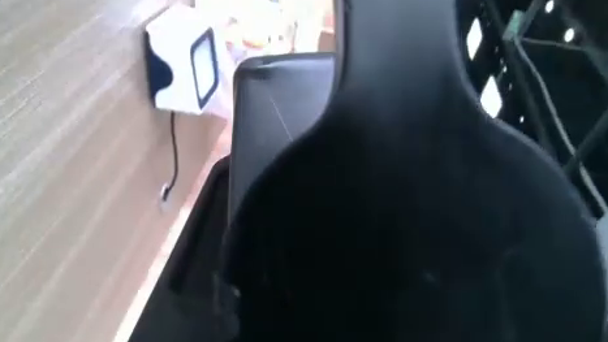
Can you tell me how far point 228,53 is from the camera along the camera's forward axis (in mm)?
642

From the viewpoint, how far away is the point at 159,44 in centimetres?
49.6

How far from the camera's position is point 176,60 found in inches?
19.96

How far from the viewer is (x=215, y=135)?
901 mm

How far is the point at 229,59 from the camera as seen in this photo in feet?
2.12

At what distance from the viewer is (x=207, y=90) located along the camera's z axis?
0.57 m
